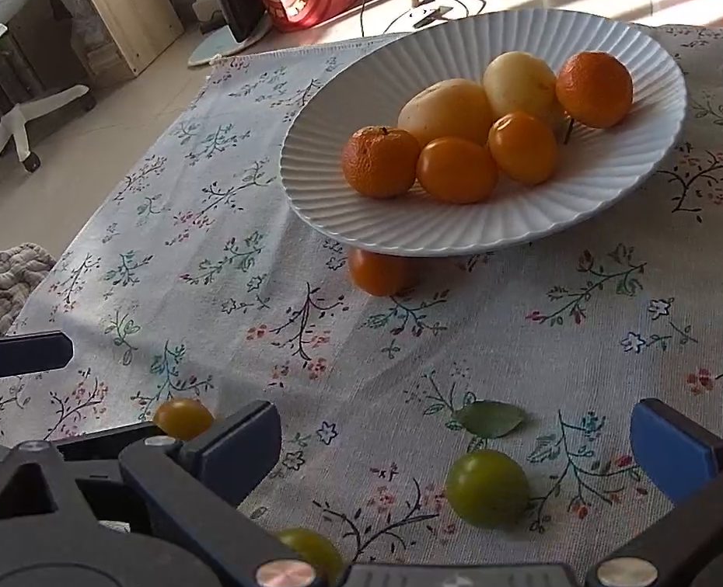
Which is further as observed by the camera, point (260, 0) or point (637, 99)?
point (260, 0)

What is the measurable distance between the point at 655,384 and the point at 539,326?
2.16 inches

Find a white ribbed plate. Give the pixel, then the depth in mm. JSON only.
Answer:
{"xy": [647, 87], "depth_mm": 250}

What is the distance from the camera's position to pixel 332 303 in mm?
281

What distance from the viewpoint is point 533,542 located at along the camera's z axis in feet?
0.564

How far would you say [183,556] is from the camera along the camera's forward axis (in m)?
0.057

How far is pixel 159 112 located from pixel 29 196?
479 mm

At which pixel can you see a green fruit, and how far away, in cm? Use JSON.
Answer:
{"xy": [486, 488], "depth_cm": 17.3}

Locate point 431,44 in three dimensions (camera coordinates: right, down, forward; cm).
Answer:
(4.1, -16.0, 34.5)

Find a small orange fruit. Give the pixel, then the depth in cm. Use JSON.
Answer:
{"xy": [183, 417], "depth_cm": 23.8}

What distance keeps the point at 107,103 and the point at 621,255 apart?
1830mm

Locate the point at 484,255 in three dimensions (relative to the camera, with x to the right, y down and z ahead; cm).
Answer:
(5.6, -1.7, 26.0)

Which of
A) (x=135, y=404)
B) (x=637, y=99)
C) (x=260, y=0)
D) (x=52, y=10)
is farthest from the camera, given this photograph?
(x=52, y=10)

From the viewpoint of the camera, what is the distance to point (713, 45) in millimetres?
295

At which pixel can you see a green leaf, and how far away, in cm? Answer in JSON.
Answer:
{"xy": [492, 417], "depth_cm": 20.9}

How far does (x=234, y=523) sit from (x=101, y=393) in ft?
0.884

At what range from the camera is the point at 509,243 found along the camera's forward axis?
8.12 inches

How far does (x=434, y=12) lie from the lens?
1.180 metres

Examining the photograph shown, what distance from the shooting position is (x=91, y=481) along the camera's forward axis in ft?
0.254

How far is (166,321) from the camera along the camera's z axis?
309mm

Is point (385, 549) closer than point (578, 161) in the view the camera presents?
Yes
